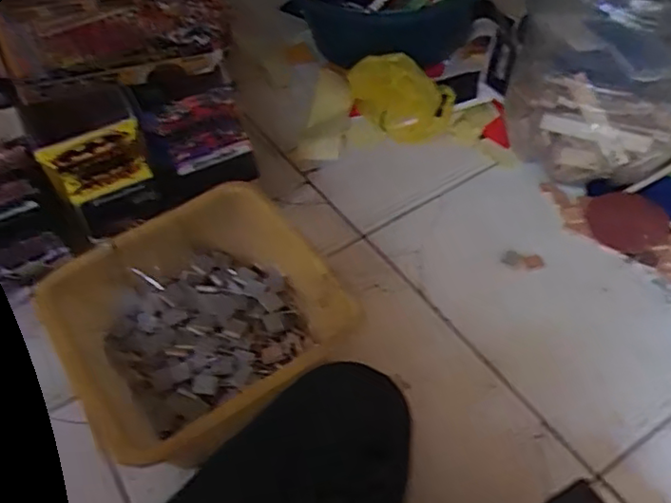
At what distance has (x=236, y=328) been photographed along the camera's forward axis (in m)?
0.71

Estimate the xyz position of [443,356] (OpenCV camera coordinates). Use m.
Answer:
(0.123, 0.120, 0.728)

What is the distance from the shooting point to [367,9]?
3.352ft

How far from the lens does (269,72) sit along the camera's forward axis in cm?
117.0

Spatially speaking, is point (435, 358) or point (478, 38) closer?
point (435, 358)

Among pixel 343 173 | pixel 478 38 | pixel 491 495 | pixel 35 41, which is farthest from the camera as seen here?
pixel 478 38

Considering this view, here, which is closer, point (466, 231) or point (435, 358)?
point (435, 358)

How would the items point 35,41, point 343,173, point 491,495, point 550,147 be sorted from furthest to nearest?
point 343,173 > point 550,147 > point 35,41 > point 491,495

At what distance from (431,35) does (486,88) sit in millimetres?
147

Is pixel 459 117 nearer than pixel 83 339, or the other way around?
pixel 83 339

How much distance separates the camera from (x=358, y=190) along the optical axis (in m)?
0.90

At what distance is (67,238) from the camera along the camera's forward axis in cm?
79.4

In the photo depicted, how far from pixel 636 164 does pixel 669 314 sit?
192 millimetres

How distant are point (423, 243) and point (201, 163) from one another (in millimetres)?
298

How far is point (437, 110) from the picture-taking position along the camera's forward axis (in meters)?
0.94

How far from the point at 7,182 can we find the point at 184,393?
0.33 m

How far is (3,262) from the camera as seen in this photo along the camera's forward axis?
2.581 feet

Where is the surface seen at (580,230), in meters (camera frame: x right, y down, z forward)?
(0.318, -0.028, 0.828)

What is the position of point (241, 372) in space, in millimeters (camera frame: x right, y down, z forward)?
(-102, 132, 694)

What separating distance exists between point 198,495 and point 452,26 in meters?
0.81

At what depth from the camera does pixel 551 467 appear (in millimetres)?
652

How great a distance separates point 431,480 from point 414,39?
26.72 inches

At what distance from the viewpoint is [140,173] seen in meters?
0.77
